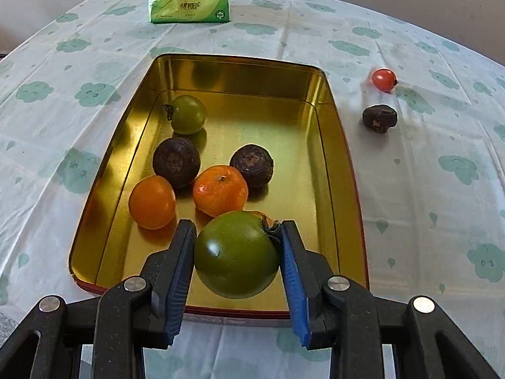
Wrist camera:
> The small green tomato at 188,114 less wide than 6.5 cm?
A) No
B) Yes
B) Yes
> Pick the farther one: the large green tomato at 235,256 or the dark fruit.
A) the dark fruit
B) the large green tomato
A) the dark fruit
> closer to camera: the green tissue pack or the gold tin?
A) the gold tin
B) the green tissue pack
A) the gold tin
